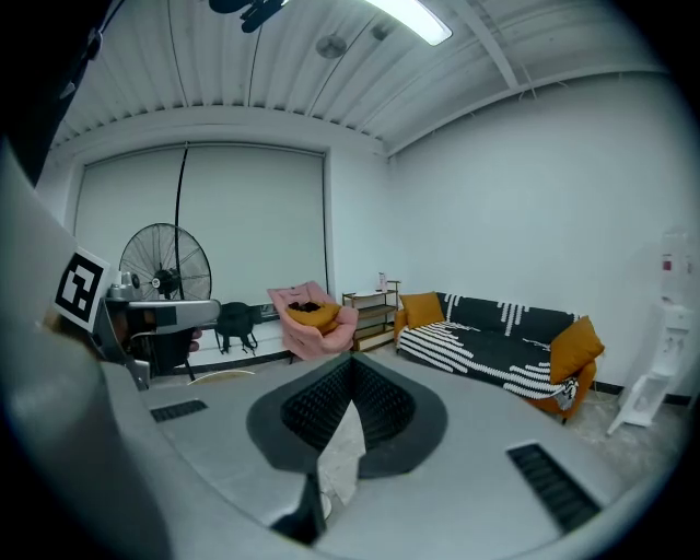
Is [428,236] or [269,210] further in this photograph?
[428,236]

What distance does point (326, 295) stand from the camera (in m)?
1.97

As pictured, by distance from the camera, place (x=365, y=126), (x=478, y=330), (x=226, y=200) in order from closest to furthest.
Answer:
(x=478, y=330)
(x=226, y=200)
(x=365, y=126)

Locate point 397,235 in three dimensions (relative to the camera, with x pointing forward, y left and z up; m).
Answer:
(2.651, -0.748, 0.572)

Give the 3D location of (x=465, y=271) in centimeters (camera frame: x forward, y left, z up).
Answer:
(172.3, -133.3, -2.2)

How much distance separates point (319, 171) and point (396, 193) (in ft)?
4.25

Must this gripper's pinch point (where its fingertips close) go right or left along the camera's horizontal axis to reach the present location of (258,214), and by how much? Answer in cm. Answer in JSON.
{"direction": "left", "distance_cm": 116.3}

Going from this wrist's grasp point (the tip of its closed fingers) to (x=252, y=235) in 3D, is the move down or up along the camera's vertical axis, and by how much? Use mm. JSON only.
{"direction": "up", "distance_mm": 472}

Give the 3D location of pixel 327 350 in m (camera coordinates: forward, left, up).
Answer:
(1.294, 0.211, -0.681)

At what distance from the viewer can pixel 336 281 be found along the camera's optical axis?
2.15 meters

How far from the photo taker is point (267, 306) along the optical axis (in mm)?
2055

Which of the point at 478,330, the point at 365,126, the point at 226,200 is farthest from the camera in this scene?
the point at 365,126

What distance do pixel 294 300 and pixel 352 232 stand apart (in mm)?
1194

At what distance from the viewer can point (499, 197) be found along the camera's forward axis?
1.29m

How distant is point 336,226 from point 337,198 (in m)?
0.40

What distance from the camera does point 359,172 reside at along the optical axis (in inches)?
89.85

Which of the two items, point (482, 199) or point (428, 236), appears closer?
point (482, 199)

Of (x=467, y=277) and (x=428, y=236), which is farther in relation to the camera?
(x=428, y=236)

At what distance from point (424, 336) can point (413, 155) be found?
99.96 inches

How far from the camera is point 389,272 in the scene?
2614 millimetres

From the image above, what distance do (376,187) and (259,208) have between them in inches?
69.30

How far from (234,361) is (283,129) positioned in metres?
2.91

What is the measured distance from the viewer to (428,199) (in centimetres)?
207.7

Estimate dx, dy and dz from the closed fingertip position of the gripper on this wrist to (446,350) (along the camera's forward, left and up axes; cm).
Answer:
(111.3, -81.8, -64.3)

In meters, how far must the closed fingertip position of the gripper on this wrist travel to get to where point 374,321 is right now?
2.48

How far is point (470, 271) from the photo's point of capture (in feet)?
5.45

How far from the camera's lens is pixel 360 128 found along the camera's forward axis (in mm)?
2034
